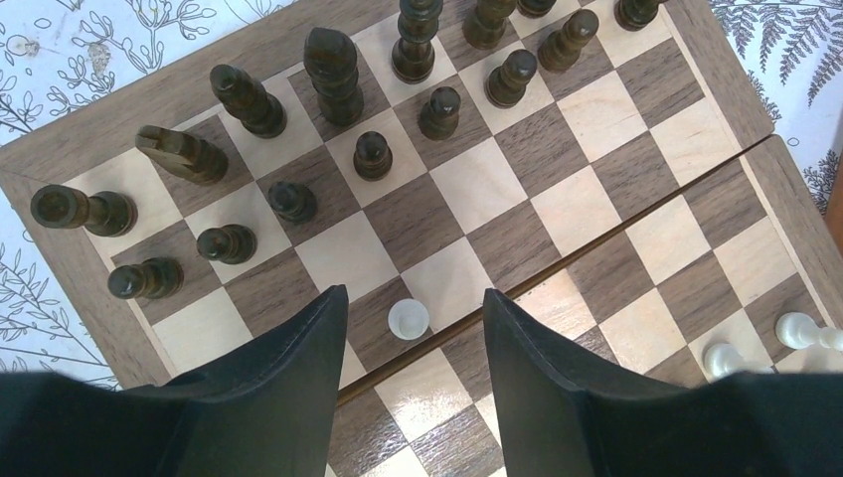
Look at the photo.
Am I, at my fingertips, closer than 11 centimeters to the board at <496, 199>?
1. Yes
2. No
1. Yes
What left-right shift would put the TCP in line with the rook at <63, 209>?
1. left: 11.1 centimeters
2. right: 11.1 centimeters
1. left: 11.1 centimeters
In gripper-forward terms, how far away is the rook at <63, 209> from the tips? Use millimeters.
12 millimeters
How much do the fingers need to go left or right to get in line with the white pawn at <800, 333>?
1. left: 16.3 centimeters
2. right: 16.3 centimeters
2. right: 16.3 centimeters
